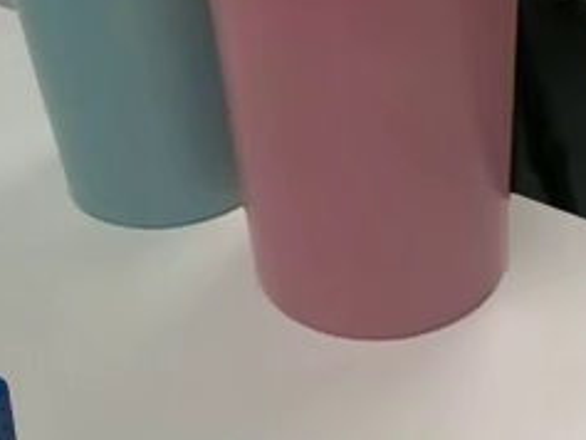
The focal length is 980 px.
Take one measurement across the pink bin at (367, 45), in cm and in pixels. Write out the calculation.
Physical span ≈ 14.0 cm
Edges: (228, 93), (510, 93)
Apparent span = 510 - 228 = 282 px
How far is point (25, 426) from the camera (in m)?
0.484
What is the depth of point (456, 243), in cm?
50.2
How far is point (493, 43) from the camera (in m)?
0.461
